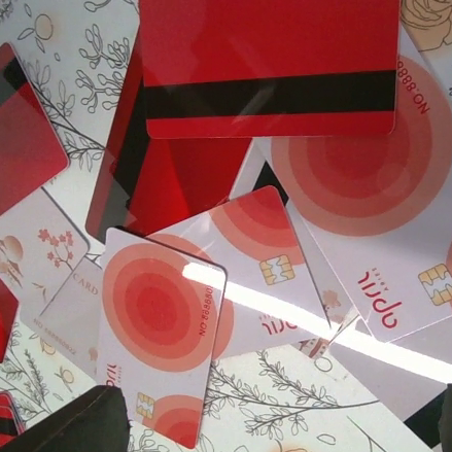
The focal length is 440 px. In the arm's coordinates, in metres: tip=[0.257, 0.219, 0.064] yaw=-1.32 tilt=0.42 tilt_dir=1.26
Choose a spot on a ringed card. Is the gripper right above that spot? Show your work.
Ringed card: at (164, 287)
Going straight down, the gripper lands at: (352, 318)
Offset right in the image: about -0.074 m
Offset up in the image: about 0.004 m
Image right, in the arm's axes = (cos(yaw), sin(yaw)) = (cos(-1.32), sin(-1.32)) = (0.248, -0.969)
Image up, in the arm's axes = (-sin(yaw), cos(yaw)) = (0.969, 0.248)
Move = offset right * image right + offset up * image up = -0.074 * (0.248, -0.969) + 0.004 * (0.969, 0.248) = (-0.014, 0.073) m
New position = tip + move = (0.257, 0.219) + (-0.014, 0.073) = (0.243, 0.292) m
Length of the move = sqrt((-0.014)^2 + 0.073^2) = 0.074 m
Lined up (within 0.02 m)? 0.074 >= 0.02, so no
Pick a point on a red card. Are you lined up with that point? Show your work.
Red card: at (267, 67)
Going straight down, the gripper lands at: (352, 318)
Offset right in the image: about -0.027 m
Offset up in the image: about 0.079 m
Image right, in the arm's axes = (cos(yaw), sin(yaw)) = (cos(-1.32), sin(-1.32)) = (0.248, -0.969)
Image up, in the arm's axes = (-sin(yaw), cos(yaw)) = (0.969, 0.248)
Move = offset right * image right + offset up * image up = -0.027 * (0.248, -0.969) + 0.079 * (0.969, 0.248) = (0.070, 0.046) m
New position = tip + move = (0.257, 0.219) + (0.070, 0.046) = (0.327, 0.265) m
Length of the move = sqrt(0.070^2 + 0.046^2) = 0.084 m
Lined up (within 0.02 m)? 0.084 >= 0.02, so no
